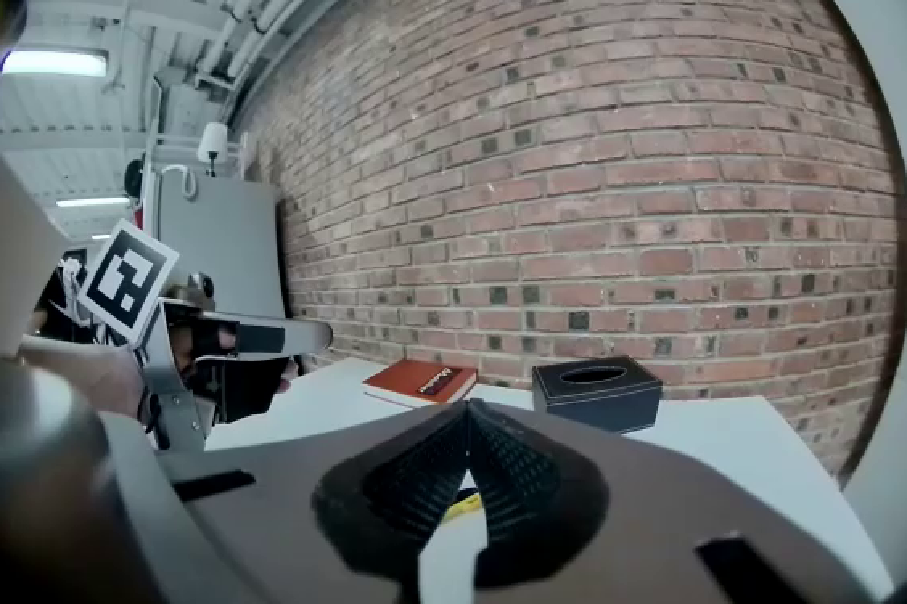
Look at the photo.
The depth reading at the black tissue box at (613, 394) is 0.326 m.
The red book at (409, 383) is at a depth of 0.537 m.
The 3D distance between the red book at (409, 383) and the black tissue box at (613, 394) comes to 0.431 m.
